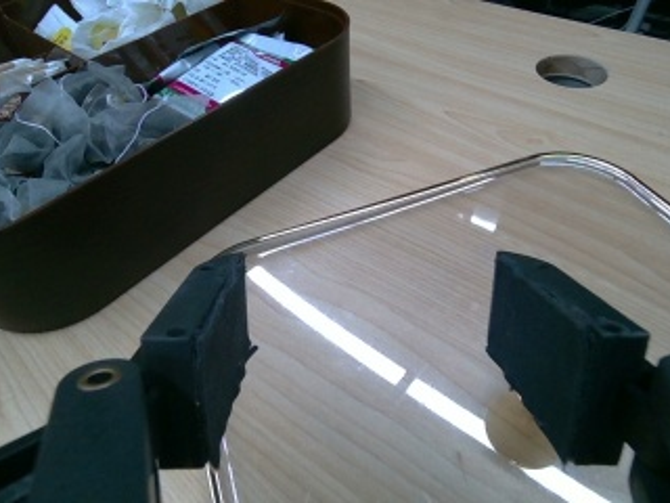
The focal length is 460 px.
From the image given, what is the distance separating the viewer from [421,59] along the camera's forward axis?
0.36m

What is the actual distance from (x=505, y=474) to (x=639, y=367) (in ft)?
0.36

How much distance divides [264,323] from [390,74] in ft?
0.76

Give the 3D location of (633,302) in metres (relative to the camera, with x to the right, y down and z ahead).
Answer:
(0.136, 0.023, 0.207)

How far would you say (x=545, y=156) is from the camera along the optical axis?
0.28 metres

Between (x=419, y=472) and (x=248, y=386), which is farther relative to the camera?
(x=248, y=386)

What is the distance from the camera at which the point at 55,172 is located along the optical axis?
0.682 feet

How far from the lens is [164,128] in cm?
22.2

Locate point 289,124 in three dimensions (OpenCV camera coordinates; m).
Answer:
(-0.025, -0.071, 0.254)

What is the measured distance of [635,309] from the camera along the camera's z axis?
20.5cm

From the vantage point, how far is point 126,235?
0.21m

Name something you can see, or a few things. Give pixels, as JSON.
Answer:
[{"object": "clear lid", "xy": [555, 242]}]

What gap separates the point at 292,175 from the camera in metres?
0.28

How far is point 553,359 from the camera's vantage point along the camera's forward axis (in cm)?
8.0

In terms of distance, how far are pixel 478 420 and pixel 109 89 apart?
237 mm

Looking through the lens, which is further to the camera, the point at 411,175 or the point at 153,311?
the point at 411,175

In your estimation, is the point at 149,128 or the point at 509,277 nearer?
the point at 509,277

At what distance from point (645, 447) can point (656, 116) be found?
30.8 cm
